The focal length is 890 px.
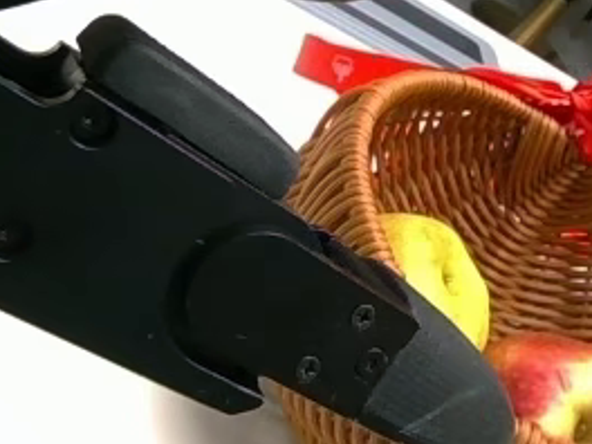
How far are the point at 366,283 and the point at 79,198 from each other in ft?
0.114

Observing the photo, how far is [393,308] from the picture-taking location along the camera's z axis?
10.8cm

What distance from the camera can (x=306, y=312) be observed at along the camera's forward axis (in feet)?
0.338

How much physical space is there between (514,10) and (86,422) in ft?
9.800

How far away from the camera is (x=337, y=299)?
0.104m

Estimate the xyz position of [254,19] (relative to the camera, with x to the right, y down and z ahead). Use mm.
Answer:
(-21, -104, 457)

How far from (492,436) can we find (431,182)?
0.213m

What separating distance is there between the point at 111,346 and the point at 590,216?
277 mm

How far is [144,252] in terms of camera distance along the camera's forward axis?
9.5cm

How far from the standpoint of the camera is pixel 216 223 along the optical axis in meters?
0.098

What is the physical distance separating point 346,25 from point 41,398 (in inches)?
11.52

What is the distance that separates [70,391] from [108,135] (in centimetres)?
19.2

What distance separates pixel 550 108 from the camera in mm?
323

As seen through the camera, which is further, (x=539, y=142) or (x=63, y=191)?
(x=539, y=142)

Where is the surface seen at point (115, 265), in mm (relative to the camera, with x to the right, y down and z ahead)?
(-17, 4, 94)

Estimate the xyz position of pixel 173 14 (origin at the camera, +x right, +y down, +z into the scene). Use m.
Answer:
(-0.057, -0.097, 0.423)

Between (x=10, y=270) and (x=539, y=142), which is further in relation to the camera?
(x=539, y=142)

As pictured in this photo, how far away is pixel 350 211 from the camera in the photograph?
0.243m

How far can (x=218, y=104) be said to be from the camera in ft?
0.339

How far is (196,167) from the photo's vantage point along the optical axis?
9.7 centimetres
